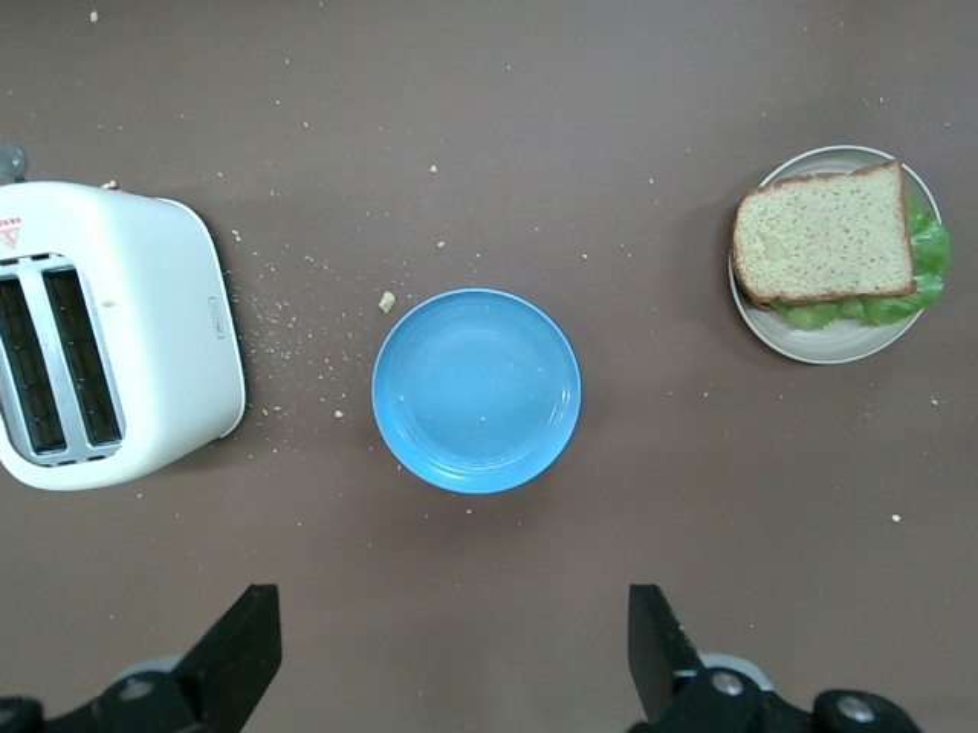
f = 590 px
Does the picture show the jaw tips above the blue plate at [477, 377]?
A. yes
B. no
B.
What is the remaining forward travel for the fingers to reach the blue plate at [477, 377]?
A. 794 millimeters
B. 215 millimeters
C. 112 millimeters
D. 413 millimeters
D.
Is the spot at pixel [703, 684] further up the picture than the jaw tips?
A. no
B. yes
A.
